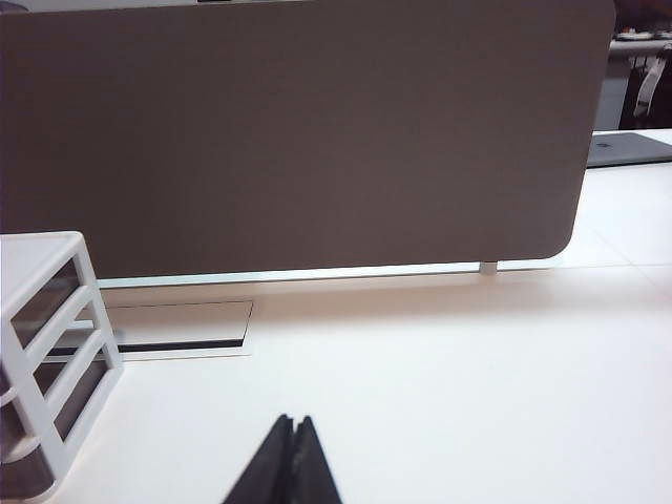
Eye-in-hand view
Question: Depth reading at the surface at (538, 460)?
A) 392 millimetres B) 711 millimetres
Answer: A

Question: Find the distance between the surface at (353, 442) and the camera.
A) 902 millimetres B) 414 millimetres
Answer: B

Question: what is the distance from camera to the surface at (101, 203) minus the distance to the surface at (542, 35)
A) 235 millimetres B) 81 millimetres C) 138 millimetres
Answer: B

Question: How far is the surface at (291, 305) from where the picture was taken?
A) 934 millimetres B) 612 millimetres
Answer: B

Question: From the camera, how far is the surface at (544, 105)?
A) 1164 millimetres B) 786 millimetres C) 531 millimetres D) 359 millimetres
Answer: C

Question: Checking: how far is the surface at (538, 460) from the surface at (101, 203)?
A) 1992 millimetres B) 1033 millimetres C) 535 millimetres
Answer: C

Question: Work out how far the surface at (318, 380) is from the camera's viewpoint.
A) 485 millimetres B) 316 millimetres
Answer: A

